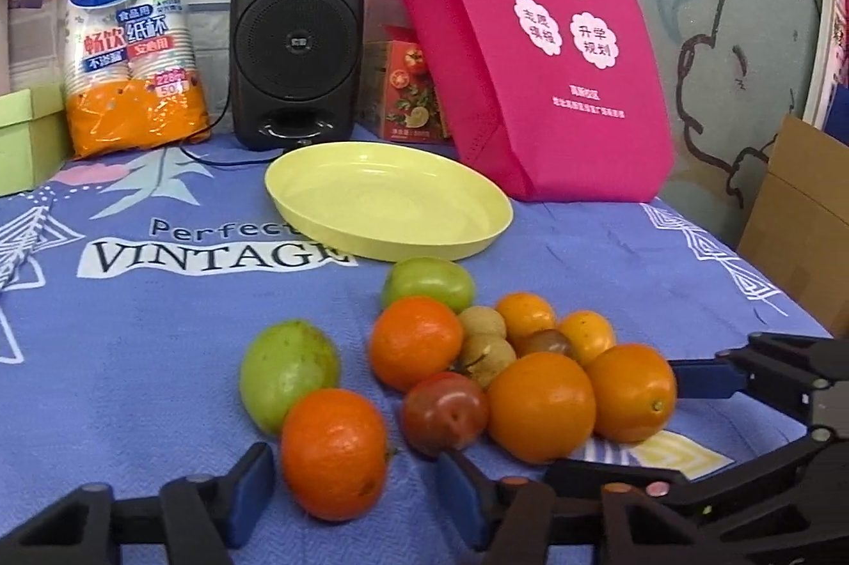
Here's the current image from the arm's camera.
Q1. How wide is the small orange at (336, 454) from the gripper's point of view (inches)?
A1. Looks like 1.3 inches.

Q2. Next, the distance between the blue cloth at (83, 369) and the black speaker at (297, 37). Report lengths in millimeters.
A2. Estimated: 354 millimeters.

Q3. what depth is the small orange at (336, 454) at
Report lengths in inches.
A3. It's 5.2 inches away.

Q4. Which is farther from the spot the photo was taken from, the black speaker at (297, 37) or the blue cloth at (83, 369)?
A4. Probably the black speaker.

